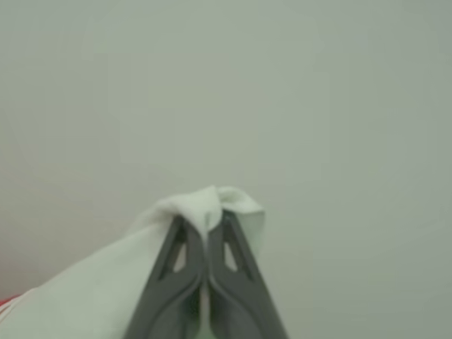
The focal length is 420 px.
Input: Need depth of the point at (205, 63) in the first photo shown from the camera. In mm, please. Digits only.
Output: 327
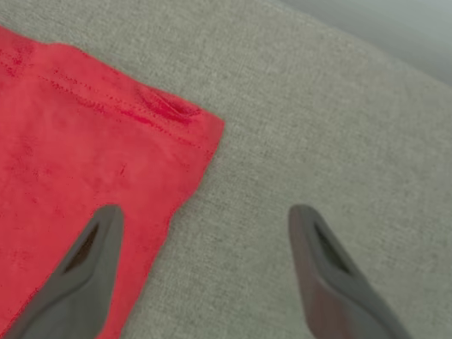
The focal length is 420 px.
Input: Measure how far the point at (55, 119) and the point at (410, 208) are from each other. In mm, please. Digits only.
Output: 172
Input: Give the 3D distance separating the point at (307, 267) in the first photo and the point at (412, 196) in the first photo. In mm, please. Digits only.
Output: 93
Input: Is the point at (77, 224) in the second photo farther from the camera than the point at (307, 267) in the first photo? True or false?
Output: false
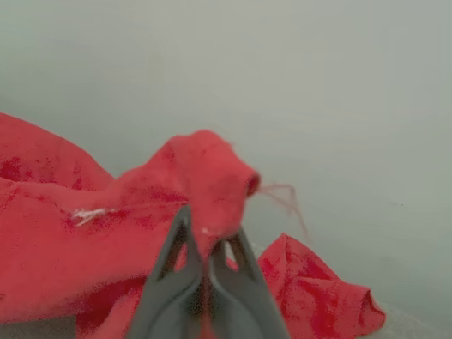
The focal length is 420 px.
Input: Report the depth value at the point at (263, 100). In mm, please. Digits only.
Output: 373
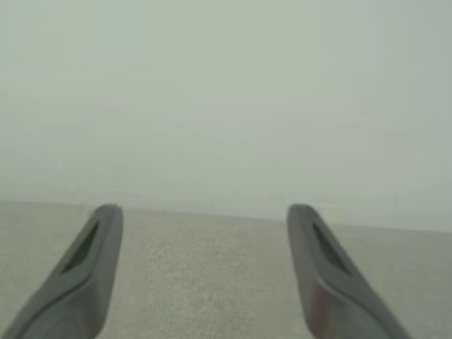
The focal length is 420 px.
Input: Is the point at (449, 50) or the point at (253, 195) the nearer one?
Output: point at (449, 50)
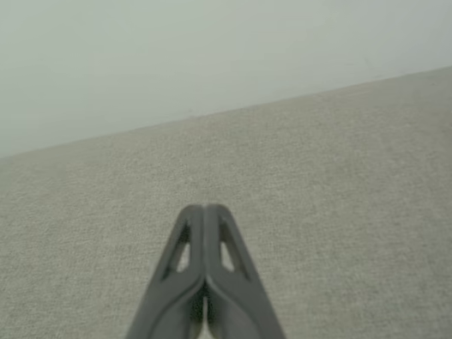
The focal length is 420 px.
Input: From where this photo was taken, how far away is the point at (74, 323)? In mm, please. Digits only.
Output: 239
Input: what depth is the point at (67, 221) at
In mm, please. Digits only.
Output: 332
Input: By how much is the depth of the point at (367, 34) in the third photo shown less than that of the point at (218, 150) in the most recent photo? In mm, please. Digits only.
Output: 72
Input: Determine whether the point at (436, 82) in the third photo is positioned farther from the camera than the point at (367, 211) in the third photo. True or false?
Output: false
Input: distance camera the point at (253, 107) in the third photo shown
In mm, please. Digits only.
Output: 381
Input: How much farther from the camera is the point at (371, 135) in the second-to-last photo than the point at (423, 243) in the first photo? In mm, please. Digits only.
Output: 303
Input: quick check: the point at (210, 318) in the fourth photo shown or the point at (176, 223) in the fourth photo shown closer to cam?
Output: point at (210, 318) in the fourth photo shown
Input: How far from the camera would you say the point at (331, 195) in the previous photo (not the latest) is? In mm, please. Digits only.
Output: 641
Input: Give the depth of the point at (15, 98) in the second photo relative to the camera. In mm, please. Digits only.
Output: 177
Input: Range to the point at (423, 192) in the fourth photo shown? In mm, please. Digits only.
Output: 622
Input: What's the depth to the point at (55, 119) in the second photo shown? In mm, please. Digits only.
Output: 179
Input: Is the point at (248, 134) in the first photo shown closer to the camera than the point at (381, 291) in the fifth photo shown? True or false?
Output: false
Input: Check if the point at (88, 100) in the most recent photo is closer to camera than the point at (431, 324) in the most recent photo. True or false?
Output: false
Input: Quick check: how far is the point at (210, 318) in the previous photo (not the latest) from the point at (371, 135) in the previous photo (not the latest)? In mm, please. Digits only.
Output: 400
